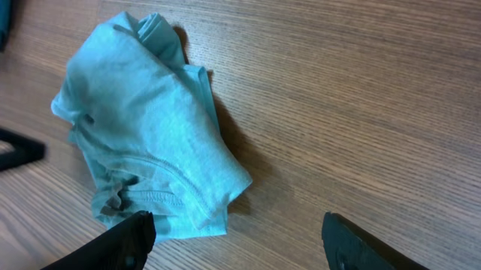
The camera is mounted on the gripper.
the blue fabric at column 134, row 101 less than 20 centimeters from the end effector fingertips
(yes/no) Yes
